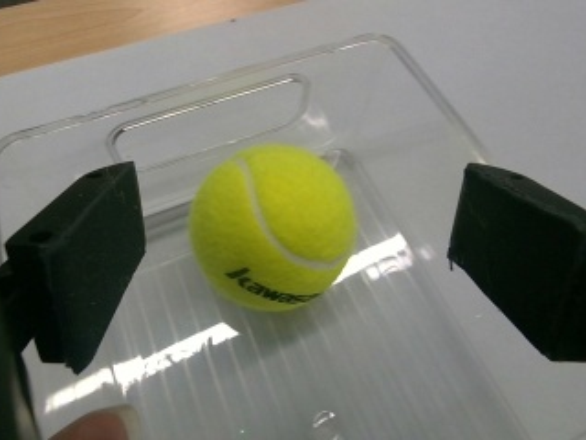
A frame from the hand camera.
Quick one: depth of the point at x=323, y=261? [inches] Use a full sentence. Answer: In this image, the depth of the point at x=323, y=261 is roughly 5.9 inches.
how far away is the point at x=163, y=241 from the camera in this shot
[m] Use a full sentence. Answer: In this image, the depth of the point at x=163, y=241 is roughly 0.195 metres.
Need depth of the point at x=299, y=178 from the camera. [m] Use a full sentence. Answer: In this image, the depth of the point at x=299, y=178 is roughly 0.148 metres.
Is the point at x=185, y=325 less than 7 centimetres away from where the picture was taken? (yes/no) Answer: No.
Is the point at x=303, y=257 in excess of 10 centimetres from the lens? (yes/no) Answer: Yes.
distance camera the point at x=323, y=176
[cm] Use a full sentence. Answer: From the lens, the point at x=323, y=176 is about 15.4 centimetres away.
